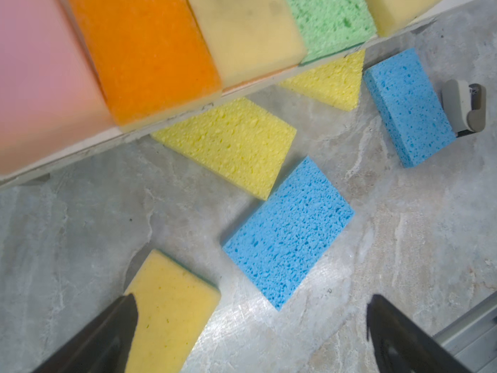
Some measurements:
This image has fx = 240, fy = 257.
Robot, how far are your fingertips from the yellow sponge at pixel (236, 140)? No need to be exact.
About 15 centimeters
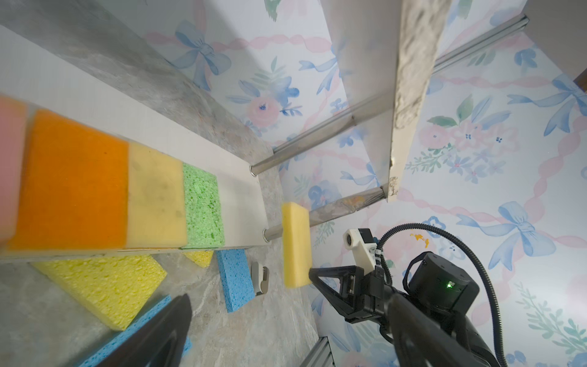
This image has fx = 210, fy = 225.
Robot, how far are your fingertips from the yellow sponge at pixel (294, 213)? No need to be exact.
About 23 centimeters
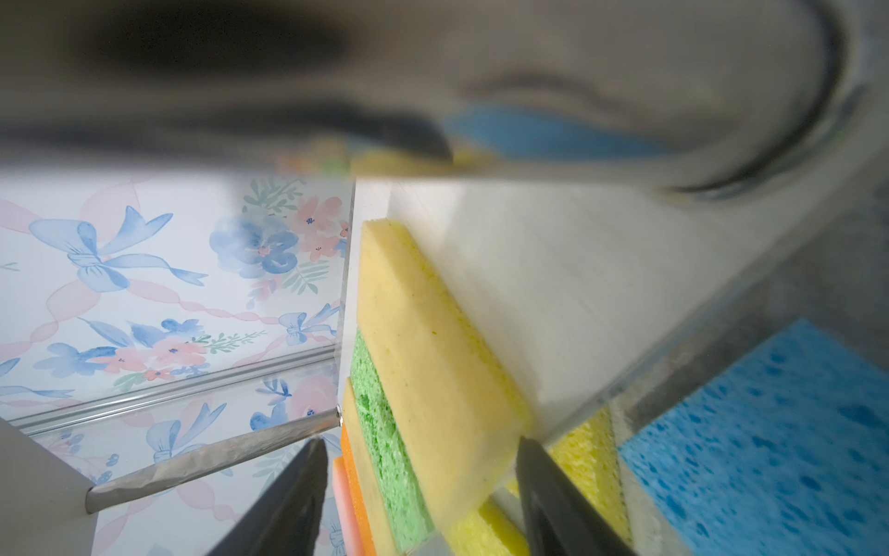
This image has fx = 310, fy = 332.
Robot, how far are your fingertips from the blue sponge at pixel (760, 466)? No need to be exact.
About 10 centimeters
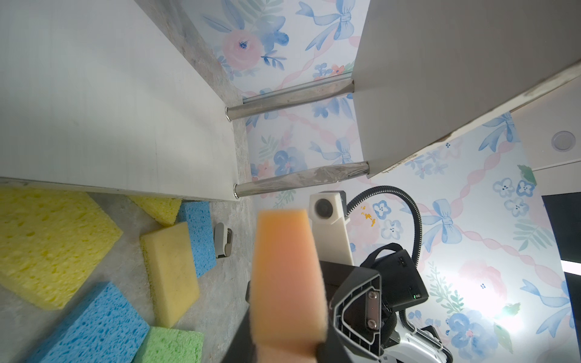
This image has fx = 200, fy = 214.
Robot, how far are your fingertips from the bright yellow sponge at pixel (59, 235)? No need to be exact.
About 20 centimeters
